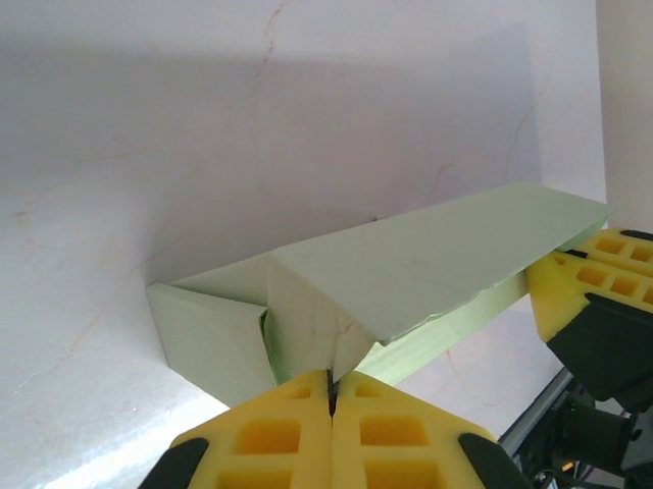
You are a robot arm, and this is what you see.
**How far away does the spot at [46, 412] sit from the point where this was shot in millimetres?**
153

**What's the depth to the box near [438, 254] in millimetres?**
119

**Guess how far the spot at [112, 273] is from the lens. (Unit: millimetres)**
167

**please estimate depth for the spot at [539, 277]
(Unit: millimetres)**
181

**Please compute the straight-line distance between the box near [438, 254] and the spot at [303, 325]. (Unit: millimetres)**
47

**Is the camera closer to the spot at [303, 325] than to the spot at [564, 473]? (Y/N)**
Y

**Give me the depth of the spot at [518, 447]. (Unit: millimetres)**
414

